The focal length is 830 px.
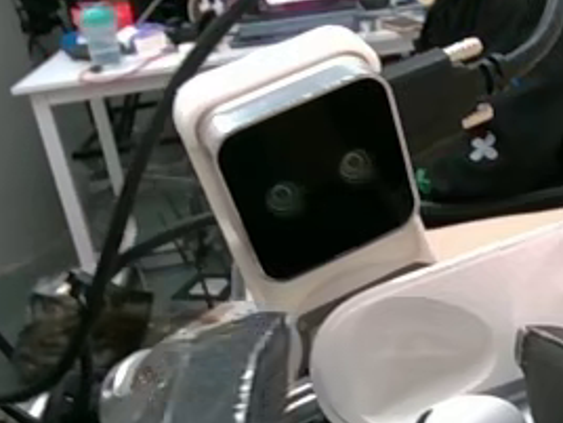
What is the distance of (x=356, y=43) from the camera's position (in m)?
0.180

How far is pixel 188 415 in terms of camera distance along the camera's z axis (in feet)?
0.225

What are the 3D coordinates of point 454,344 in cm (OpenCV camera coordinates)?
(3.3, 2.5, 15.6)

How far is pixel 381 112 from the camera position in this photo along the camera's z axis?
175mm

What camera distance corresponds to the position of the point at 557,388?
88mm

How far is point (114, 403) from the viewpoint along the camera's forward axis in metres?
0.287

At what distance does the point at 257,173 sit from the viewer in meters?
0.173

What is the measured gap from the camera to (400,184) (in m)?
0.180

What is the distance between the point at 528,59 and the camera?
19.9cm

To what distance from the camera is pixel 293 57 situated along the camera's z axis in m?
0.180
